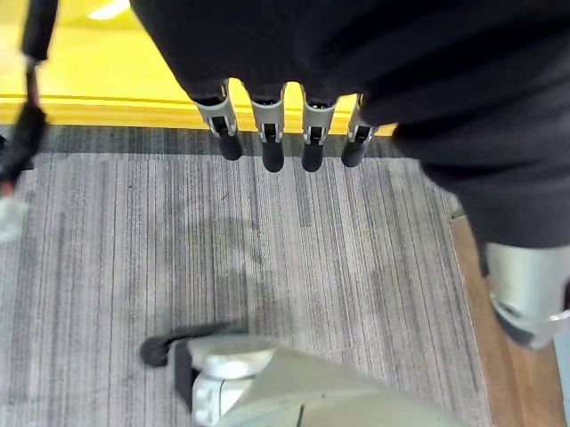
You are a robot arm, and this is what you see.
**Need depth of pixel (487, 237) from the camera. Measure in centimeters. Leave out the unit.**
8.3

**Is it more than 30 centimetres from the camera to pixel (60, 328)? Reply YES or NO.**
YES

**I need the actual distance from pixel (69, 186) to pixel (523, 381), not the on-screen one. Measure in centimeters. Leave out the unit.**
104.7

**Which of pixel (291, 171) and pixel (43, 306) is at the front, depth-wise?**
pixel (43, 306)

**does pixel (69, 186) sit closer to the lens than pixel (337, 173) does
Reply YES or NO.**
YES

